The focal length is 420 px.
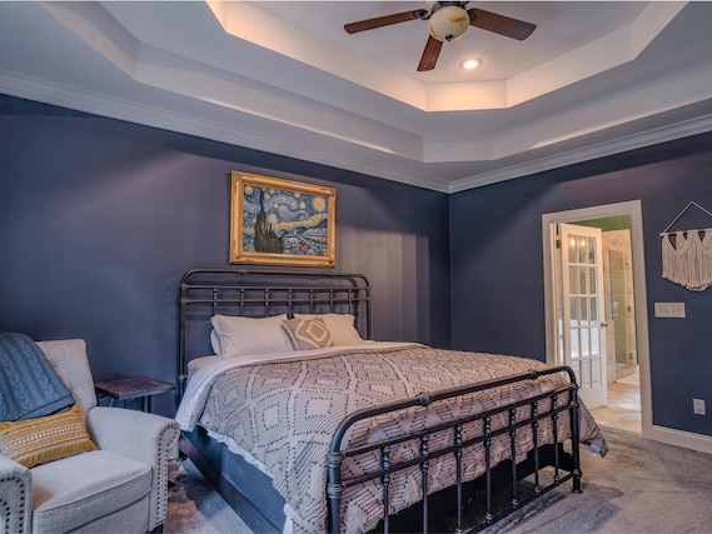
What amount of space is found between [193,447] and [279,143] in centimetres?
257

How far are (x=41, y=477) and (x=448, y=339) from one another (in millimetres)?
4221

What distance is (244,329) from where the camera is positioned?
10.6 ft

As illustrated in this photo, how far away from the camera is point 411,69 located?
3.42 metres

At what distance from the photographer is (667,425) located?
138 inches

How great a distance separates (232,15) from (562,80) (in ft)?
8.00

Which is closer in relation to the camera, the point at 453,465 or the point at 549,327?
the point at 453,465

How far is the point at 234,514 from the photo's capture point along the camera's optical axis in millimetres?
2255

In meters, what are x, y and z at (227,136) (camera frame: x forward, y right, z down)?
(3.57, -1.09, -1.10)

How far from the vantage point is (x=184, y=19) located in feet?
7.85

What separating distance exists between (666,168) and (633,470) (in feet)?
8.00

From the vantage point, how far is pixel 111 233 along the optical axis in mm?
3016

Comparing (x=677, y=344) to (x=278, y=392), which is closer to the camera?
(x=278, y=392)

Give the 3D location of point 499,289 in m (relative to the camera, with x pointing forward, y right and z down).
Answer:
(4.78, 1.62, 0.25)

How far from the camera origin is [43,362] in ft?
7.26

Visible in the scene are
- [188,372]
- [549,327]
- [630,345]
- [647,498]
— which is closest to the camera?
[647,498]

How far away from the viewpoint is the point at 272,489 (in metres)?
1.89

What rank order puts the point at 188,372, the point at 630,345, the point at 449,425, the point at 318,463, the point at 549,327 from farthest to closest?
1. the point at 630,345
2. the point at 549,327
3. the point at 188,372
4. the point at 449,425
5. the point at 318,463

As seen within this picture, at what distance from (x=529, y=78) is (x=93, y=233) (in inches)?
139

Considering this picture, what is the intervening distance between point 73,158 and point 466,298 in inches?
161

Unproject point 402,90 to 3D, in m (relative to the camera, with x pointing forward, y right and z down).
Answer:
(3.47, 0.38, -1.44)

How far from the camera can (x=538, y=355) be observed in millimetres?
4402

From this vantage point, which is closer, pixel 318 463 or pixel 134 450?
pixel 318 463
